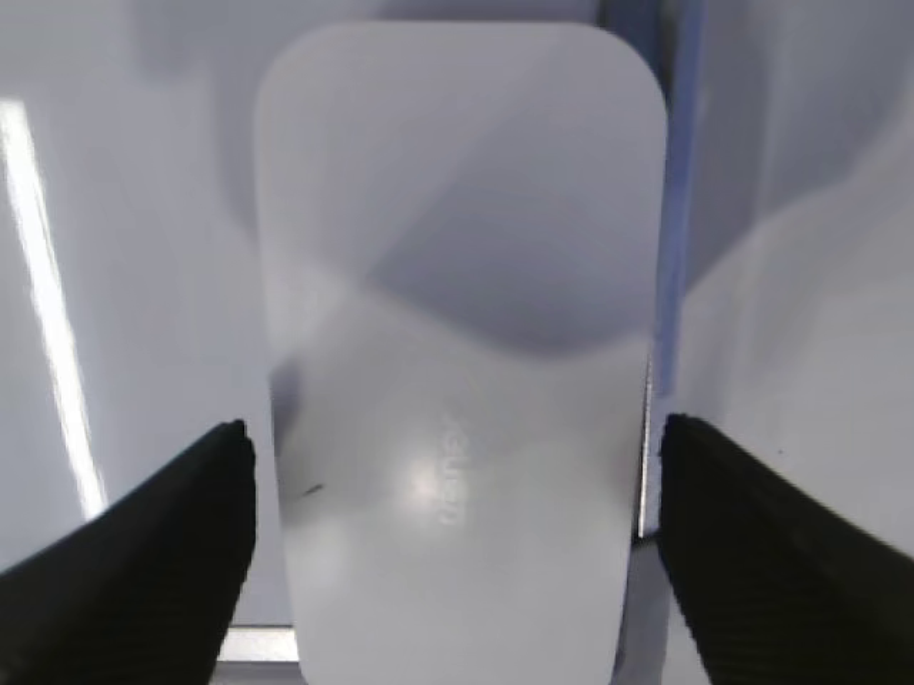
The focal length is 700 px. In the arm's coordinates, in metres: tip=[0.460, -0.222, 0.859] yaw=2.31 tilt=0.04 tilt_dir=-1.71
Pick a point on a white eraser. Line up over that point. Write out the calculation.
White eraser: pixel (459, 330)
Spot straight below the gripper: (453, 463)
Gap right in the picture ~ 0.001 m
Gap up in the picture ~ 0.025 m
Picture right, in the arm's axes = (cos(yaw), sin(yaw)) = (cos(2.31), sin(2.31)) = (-0.674, 0.739)
Picture up, in the arm's axes = (-sin(yaw), cos(yaw)) = (-0.739, -0.674)
Move = gap right * picture right + gap up * picture up = 0.001 * (-0.674, 0.739) + 0.025 * (-0.739, -0.674) = (-0.019, -0.016) m
New position = tip + move = (0.460, -0.222) + (-0.019, -0.016) = (0.441, -0.238) m
Length of the move = sqrt((-0.019)**2 + (-0.016)**2) = 0.025 m
Already lined up (within 0.02 m)? 0.025 >= 0.02, so no
